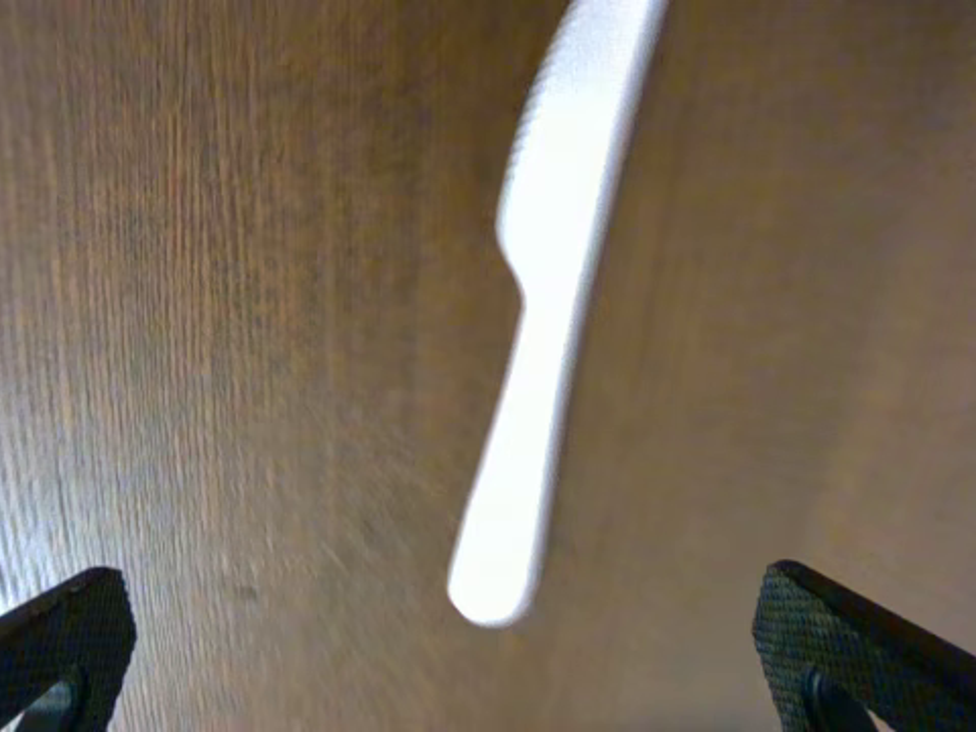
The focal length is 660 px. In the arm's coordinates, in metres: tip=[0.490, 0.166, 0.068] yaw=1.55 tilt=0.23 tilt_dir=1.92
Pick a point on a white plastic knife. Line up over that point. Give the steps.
White plastic knife: at (576, 125)
Going straight down, the gripper lands at: (382, 396)
Gap right in the image ≈ 0.044 m
Gap up in the image ≈ 0.063 m
Image right, in the arm's axes = (cos(yaw), sin(yaw)) = (cos(1.55), sin(1.55)) = (0.021, 1.000)
Image up, in the arm's axes = (-sin(yaw), cos(yaw)) = (-1.000, 0.021)
Move = gap right × image right + gap up × image up = 0.044 × (0.021, 1.000) + 0.063 × (-1.000, 0.021) = (-0.062, 0.045) m
New position = tip + move = (0.490, 0.166) + (-0.062, 0.045) = (0.428, 0.211) m
Distance to move = √((-0.062)² + 0.045²) = 0.077 m
Lined up before the move (within 0.02 m)? 0.077 ≥ 0.02, so no
